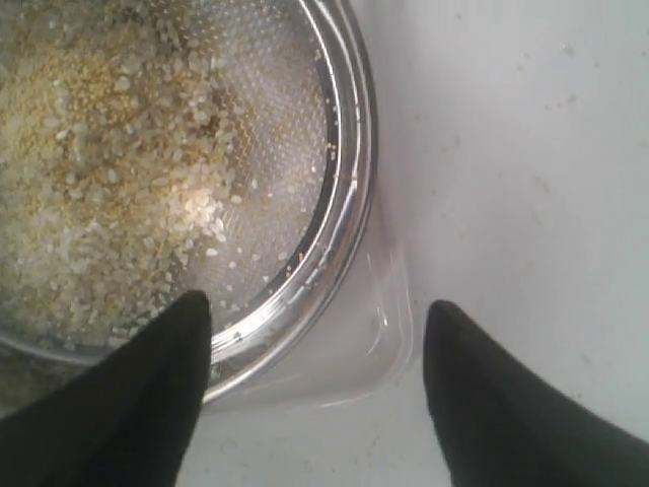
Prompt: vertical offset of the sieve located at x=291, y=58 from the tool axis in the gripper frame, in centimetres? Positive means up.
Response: 6.3

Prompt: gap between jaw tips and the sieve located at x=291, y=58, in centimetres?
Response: 13.3

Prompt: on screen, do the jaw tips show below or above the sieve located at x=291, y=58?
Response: below

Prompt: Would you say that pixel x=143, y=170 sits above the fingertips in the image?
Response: yes

